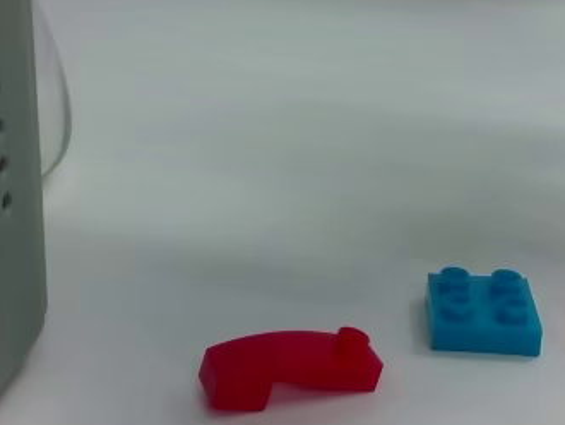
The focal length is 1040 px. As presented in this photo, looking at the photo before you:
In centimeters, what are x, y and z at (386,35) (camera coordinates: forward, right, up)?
(62.1, 6.1, 10.6)

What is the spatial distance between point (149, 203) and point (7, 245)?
0.140 meters

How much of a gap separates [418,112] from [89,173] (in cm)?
16.5

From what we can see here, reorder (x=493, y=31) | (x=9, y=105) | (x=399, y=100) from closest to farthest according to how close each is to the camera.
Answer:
(x=9, y=105) < (x=399, y=100) < (x=493, y=31)

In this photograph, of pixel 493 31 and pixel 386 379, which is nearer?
pixel 386 379

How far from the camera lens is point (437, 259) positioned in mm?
367

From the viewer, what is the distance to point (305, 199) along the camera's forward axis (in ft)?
1.345

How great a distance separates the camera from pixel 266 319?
1.079 feet

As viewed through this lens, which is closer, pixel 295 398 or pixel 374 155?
pixel 295 398

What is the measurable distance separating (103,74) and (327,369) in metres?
0.305

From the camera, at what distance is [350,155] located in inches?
17.80

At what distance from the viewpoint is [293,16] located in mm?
656

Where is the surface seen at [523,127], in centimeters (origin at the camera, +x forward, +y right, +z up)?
(48.4, 11.0, 3.9)

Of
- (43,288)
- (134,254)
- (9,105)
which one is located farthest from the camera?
(134,254)

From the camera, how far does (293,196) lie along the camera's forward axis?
41.3 centimetres

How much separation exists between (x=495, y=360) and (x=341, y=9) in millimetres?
404

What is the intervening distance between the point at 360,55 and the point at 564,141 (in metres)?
0.149

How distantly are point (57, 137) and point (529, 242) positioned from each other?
0.605ft

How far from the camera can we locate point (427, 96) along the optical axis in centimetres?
52.2

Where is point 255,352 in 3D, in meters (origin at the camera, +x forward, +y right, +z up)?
(0.288, -0.007, -0.038)

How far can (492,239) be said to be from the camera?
0.381 meters

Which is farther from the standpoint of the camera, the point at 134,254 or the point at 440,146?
the point at 440,146

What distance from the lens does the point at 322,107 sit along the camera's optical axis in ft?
1.659
